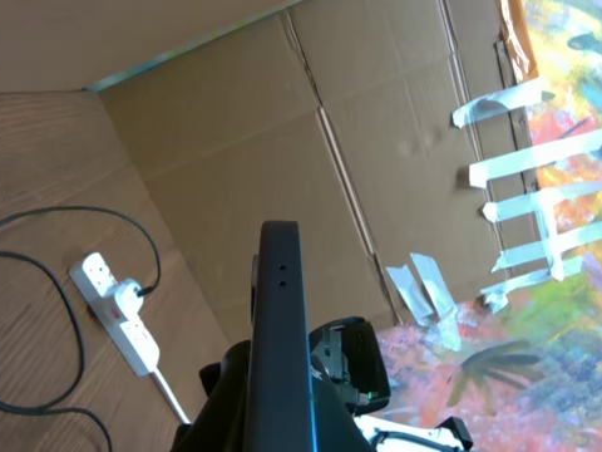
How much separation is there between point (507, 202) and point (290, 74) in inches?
23.28

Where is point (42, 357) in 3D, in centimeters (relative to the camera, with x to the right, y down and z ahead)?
(-30.5, 15.4, 46.3)

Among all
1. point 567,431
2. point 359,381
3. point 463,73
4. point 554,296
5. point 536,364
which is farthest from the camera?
point 567,431

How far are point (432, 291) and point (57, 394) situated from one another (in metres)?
0.866

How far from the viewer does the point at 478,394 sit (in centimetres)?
119.1

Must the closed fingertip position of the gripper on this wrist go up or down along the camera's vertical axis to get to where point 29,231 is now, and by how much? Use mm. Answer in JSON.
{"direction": "up", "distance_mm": 26}

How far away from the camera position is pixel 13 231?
0.490 metres

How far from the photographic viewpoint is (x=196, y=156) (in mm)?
920

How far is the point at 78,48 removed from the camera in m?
0.530

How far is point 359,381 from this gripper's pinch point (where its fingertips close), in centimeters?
21.4

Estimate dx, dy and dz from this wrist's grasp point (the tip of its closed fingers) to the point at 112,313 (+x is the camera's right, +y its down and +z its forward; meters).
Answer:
(-0.267, 0.092, 0.479)

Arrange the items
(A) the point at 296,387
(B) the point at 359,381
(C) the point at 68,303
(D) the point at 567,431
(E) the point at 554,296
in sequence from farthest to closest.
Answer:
(D) the point at 567,431, (E) the point at 554,296, (C) the point at 68,303, (B) the point at 359,381, (A) the point at 296,387

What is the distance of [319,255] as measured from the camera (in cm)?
101.5

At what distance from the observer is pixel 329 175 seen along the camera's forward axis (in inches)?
37.25

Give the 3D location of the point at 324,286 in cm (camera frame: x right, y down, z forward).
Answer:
(5.8, 15.5, 104.6)

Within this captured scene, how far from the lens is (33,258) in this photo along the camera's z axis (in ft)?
1.664

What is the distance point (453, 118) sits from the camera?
2.995ft

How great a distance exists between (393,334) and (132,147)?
81.2 centimetres

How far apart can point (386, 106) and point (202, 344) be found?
26.40 inches

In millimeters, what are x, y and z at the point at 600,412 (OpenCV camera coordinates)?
(882, 550, 1230)

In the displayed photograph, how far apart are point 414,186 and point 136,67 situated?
66.4 cm

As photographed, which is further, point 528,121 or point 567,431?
point 567,431

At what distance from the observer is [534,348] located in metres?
1.144

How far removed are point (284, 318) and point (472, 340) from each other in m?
1.180

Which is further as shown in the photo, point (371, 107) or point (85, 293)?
point (371, 107)

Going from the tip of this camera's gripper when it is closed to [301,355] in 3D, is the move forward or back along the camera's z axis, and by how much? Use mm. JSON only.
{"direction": "back", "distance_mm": 21}
